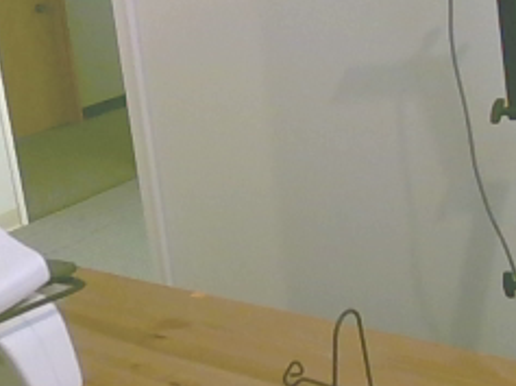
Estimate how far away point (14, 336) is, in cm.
54.5
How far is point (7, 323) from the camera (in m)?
0.55
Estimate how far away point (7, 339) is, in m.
0.54
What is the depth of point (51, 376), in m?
0.56
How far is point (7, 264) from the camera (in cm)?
56.5
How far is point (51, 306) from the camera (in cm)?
56.8
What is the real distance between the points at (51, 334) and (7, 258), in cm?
5.9
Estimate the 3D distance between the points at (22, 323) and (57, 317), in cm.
2.5
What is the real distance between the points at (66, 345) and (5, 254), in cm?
7.4
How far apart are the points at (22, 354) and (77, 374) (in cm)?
4.5
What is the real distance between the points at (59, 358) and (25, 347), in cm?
2.7
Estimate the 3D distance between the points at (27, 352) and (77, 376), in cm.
4.3
